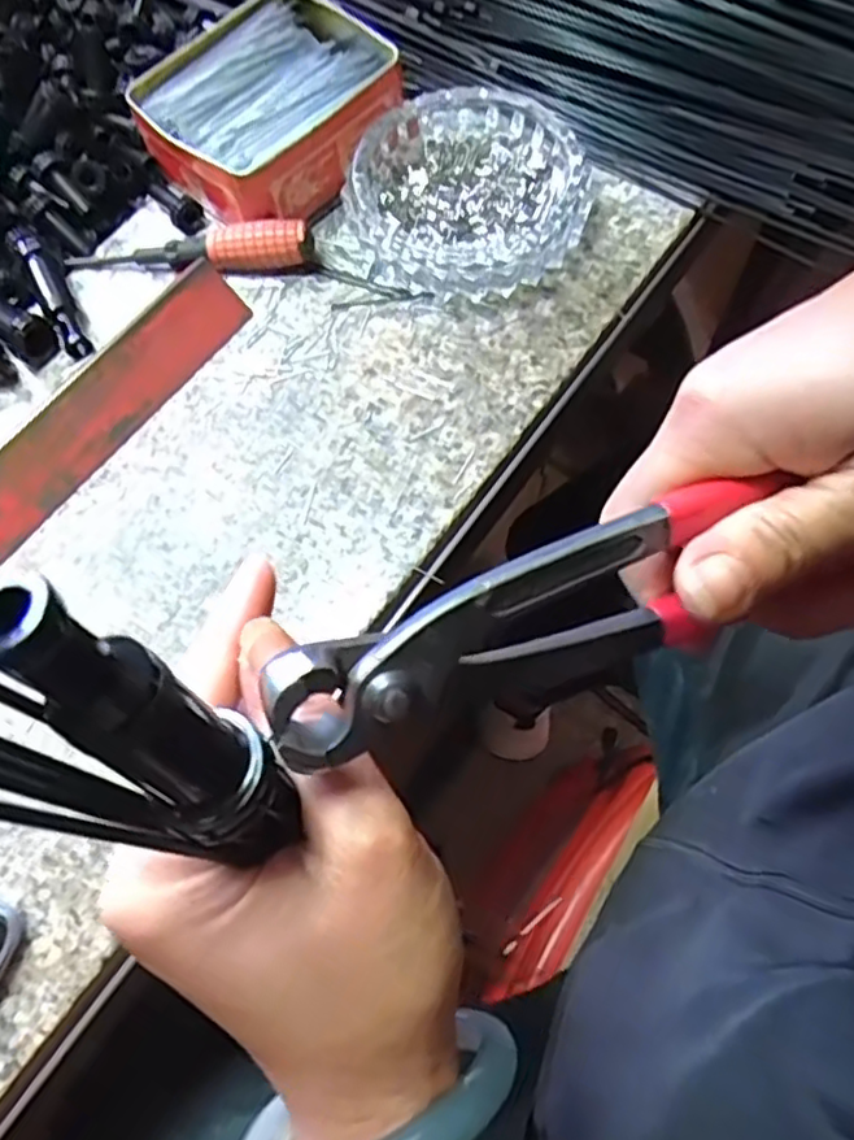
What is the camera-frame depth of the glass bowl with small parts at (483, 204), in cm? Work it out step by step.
Edge pixels: (343, 190), (591, 190)
True size across the view ≈ 12.8 cm
Size in the image = 591 - 343 = 248 px
Focal length ≈ 800 px
Distance = focal length × true size / size in the image = 800 × 12.8 / 248 = 41.3 cm
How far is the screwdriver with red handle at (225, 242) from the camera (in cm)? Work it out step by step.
Edge pixels: (65, 260), (315, 260)
True size across the view ≈ 13.1 cm
Size in the image = 315 - 65 = 250 px
Distance = focal length × true size / size in the image = 800 × 13.1 / 250 = 41.9 cm
